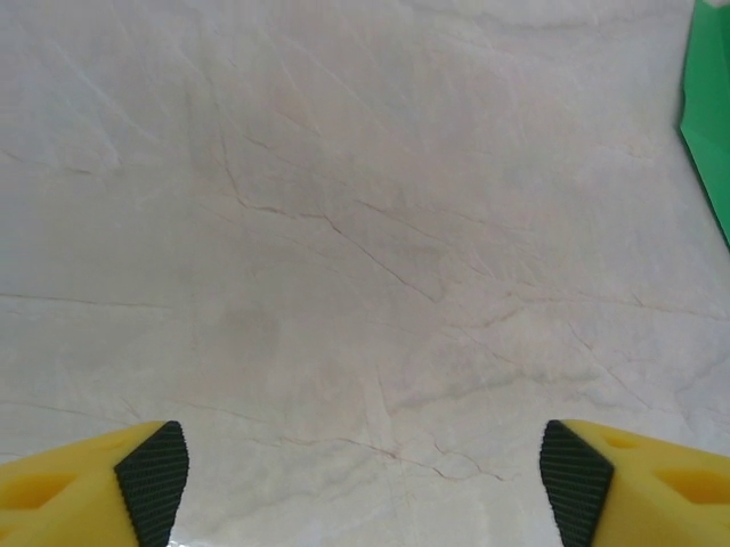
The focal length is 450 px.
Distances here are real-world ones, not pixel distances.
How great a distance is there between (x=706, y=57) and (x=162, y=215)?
31.0cm

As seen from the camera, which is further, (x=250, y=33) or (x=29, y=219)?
(x=250, y=33)

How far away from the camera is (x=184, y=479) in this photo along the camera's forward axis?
0.309 ft

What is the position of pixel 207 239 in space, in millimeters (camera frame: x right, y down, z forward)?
(-60, -14, 177)

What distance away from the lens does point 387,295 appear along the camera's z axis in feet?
0.632

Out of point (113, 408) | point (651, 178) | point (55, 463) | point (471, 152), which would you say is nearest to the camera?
point (55, 463)

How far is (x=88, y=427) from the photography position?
0.158 metres

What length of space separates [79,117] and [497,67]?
190 millimetres

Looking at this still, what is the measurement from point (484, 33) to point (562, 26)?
49 millimetres

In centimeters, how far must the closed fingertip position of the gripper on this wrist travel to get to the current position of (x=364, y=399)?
9.3

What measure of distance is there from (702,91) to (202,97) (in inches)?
10.68

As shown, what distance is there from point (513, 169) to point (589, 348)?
0.094 meters

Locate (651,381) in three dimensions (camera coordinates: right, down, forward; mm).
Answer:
(147, 53, 222)

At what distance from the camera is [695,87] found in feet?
0.828

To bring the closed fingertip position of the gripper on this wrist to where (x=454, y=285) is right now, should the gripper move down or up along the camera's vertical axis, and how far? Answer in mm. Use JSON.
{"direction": "up", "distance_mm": 30}

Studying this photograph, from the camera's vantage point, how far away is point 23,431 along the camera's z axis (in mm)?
153

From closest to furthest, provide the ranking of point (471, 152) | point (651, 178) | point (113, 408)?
point (113, 408) → point (471, 152) → point (651, 178)

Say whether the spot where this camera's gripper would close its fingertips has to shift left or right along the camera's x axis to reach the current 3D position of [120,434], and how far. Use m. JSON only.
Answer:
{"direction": "left", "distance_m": 0.045}

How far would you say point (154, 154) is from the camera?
17.6cm

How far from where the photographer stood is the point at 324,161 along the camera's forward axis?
0.635 feet

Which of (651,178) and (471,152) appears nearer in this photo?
(471,152)

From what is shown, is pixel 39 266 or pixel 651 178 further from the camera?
pixel 651 178

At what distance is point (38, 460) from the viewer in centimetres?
7.3

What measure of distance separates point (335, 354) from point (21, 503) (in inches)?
4.83

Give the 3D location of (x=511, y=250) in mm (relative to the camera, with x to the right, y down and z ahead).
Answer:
(72, -12, 211)

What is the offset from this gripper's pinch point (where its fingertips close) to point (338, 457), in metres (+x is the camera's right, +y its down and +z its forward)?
(-0.009, 0.038, 0.086)

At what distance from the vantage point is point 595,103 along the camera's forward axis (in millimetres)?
236
